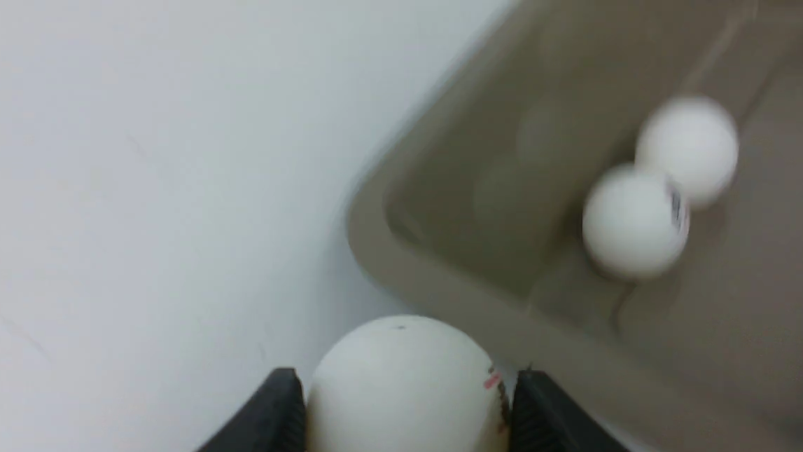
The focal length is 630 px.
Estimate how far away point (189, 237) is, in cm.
17.5
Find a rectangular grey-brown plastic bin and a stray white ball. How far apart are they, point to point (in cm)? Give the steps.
Rectangular grey-brown plastic bin: pixel (696, 352), depth: about 24.7 cm
Stray white ball: pixel (687, 148), depth: about 25.8 cm
Offset in the image plane: about 8.1 cm
Depth offset = 25.8 - 24.7 = 1.1 cm
Distance = sqrt(offset in the image plane^2 + depth offset^2) = sqrt(8.1^2 + 1.1^2) = 8.2 cm
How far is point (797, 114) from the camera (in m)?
0.307
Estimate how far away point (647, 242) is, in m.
0.240
